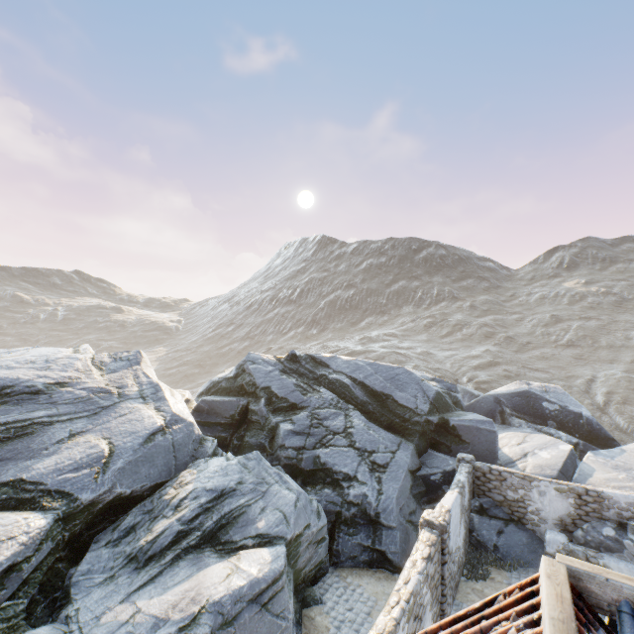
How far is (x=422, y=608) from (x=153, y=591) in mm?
6515

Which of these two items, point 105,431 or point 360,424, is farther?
point 360,424

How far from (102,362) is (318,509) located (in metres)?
12.9

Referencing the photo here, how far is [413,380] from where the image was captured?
1917 cm

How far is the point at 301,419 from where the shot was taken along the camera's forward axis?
51.0 feet

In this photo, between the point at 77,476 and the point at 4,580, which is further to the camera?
the point at 77,476

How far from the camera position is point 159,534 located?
30.5ft

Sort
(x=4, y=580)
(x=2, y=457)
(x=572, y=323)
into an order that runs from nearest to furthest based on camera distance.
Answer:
(x=4, y=580) → (x=2, y=457) → (x=572, y=323)

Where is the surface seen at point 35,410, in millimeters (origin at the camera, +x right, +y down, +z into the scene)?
(-10655, 3539, 11984)

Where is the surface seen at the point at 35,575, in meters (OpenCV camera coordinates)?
(-7.07, 6.47, 7.95)

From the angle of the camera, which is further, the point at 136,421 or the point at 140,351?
the point at 140,351

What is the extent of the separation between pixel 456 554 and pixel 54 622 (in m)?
11.2

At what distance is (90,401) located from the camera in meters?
13.1

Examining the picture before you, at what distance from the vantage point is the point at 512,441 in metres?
17.9

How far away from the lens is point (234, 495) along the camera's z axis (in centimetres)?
1066

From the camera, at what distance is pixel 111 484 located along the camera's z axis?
979cm

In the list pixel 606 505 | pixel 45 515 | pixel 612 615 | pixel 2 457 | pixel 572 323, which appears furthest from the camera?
pixel 572 323

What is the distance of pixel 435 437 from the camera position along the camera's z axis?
16.5 meters

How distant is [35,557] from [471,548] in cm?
1442

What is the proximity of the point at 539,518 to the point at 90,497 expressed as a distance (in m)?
16.1

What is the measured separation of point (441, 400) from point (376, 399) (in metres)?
4.07

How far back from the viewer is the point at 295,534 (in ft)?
31.2

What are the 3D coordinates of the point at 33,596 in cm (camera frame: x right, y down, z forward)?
(-723, 713, 808)
